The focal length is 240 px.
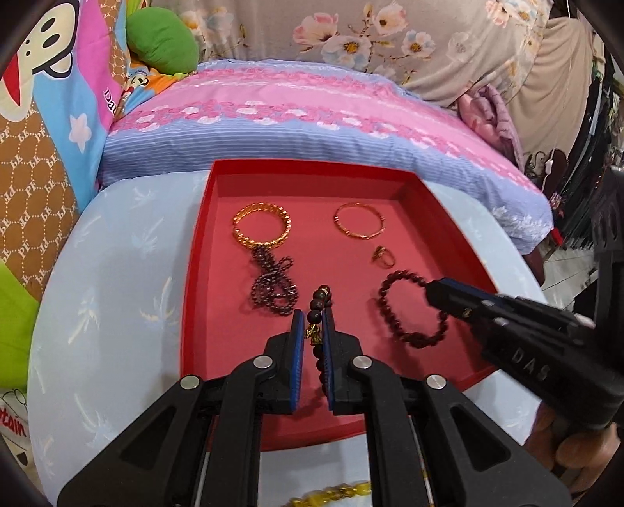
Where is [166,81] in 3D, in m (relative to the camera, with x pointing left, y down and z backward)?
(0.400, -0.470, -0.439)

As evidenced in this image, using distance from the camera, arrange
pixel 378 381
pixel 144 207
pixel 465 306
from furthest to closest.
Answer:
pixel 144 207 > pixel 465 306 > pixel 378 381

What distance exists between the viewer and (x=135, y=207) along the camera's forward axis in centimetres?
22.2

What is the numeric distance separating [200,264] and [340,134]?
0.966ft

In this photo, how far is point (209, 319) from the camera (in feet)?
0.534

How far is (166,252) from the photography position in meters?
0.193

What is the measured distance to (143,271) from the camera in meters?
0.175

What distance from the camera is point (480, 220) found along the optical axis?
0.327 metres

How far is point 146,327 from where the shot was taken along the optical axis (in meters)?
0.146

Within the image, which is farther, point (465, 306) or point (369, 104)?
point (369, 104)

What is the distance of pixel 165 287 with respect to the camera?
17.2 cm

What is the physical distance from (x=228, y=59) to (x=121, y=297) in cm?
104.4

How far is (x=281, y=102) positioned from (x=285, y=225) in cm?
33.0

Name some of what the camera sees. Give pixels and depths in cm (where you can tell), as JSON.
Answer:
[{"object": "thin gold bangle", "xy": [359, 225]}, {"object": "green cushion", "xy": [162, 41]}, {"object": "twisted gold bangle", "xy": [262, 230]}, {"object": "gold ring", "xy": [384, 257]}, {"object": "red tray", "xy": [197, 250], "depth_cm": 15.4}, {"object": "dark bead chain", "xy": [271, 287]}]

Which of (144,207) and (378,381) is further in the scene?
(144,207)

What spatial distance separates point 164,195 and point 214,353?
0.653 feet

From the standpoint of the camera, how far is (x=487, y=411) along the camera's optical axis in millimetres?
136

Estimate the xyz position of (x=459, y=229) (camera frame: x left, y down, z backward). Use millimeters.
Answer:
(-148, -24, -208)
